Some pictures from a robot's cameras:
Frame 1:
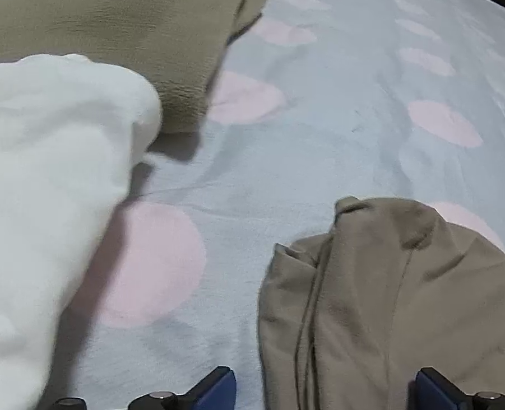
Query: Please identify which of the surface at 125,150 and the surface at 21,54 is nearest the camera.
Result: The surface at 125,150
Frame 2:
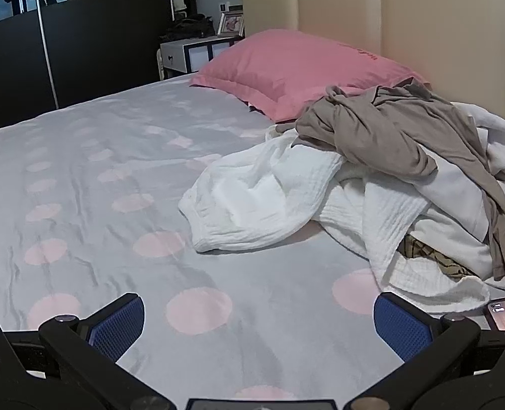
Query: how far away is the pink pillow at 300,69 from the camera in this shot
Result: 101.2 cm
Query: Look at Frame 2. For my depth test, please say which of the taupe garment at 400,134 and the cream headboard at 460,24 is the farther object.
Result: The cream headboard
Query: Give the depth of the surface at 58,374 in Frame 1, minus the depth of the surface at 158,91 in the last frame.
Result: -129.0 cm
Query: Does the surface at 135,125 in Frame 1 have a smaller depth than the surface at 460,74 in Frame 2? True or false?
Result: True
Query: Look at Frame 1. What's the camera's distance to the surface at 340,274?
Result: 15.8 cm
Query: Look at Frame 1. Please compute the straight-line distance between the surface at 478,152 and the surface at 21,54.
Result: 34.5 cm
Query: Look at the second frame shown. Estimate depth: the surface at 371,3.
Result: 105.7 cm
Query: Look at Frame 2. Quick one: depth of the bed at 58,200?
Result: 66.0 cm
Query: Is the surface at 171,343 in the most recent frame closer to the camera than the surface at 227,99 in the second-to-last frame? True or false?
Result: False
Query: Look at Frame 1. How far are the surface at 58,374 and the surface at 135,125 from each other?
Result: 10.9 cm
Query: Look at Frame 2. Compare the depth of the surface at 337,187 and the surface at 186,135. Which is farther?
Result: The surface at 186,135
